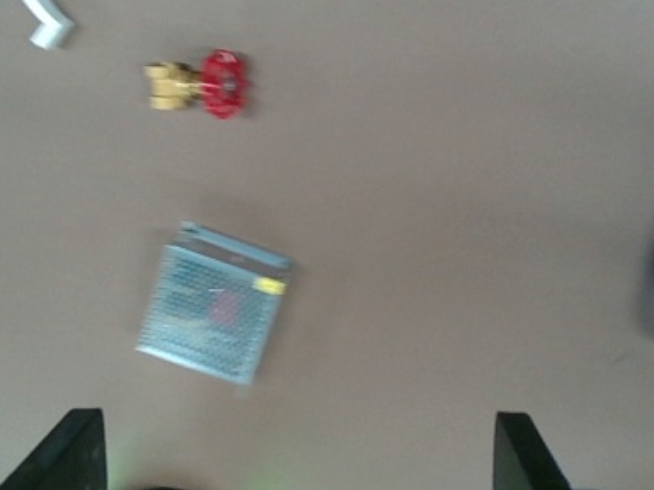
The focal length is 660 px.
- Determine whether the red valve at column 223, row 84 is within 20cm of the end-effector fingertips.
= no
